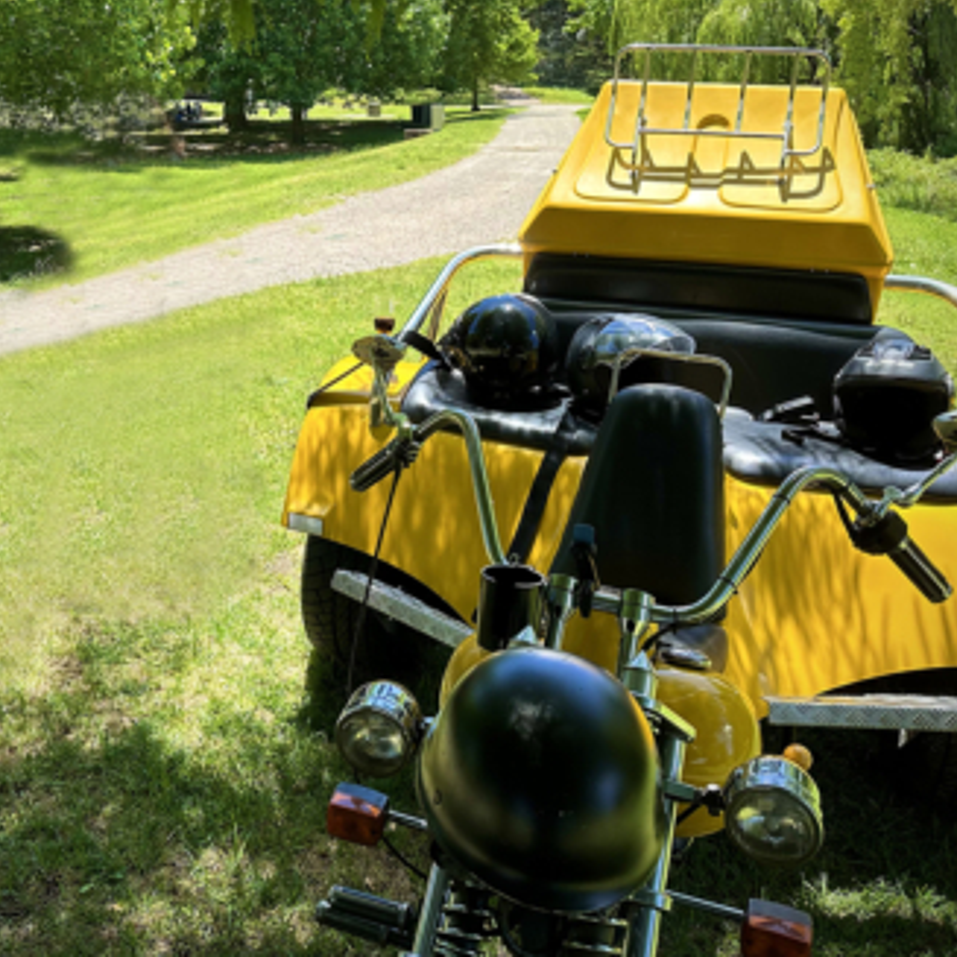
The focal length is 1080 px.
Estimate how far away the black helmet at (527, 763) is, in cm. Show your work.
Endpoints: (543, 648), (543, 909)
Real span ≈ 29.2 cm
Span in pixels = 909 − 648 = 261 px
Depth = focal length × real span ÷ span in pixels = 1080 × 29.2 ÷ 261 = 120.8 cm
